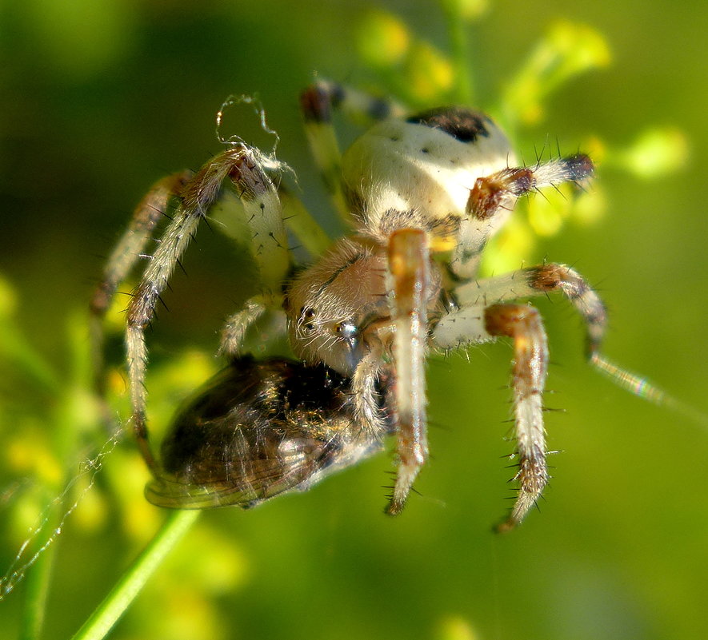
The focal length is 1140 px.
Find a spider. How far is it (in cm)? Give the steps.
Location: (352, 304)
Opposite edges: (140, 448), (584, 157)
Apparent size = √((584 − 140)² + (448 − 157)²) = 531 px
Actual size ≈ 1.3 cm
Depth = focal length × actual size / apparent size = 1140 × 1.3 / 531 = 2.8 cm
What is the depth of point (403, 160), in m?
0.031
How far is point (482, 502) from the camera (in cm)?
3.2
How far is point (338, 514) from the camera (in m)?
0.032
